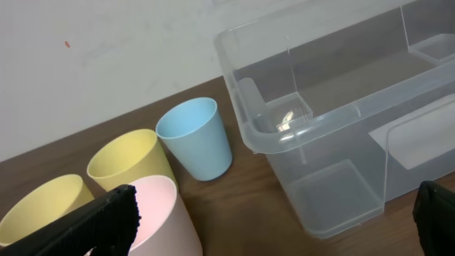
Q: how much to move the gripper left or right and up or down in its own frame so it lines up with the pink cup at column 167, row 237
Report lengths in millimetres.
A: Left by 77 millimeters; down by 121 millimeters.
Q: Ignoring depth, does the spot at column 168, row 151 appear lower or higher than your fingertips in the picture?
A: Higher.
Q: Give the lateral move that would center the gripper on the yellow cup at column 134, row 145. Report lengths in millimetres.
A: Left by 163 millimeters.
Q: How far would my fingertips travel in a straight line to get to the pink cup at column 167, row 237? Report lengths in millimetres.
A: 164 millimeters.
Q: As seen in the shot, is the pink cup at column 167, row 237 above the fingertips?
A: No.
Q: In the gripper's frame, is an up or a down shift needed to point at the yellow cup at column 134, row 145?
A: Down.
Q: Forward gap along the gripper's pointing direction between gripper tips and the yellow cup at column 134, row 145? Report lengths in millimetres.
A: 214 millimeters.
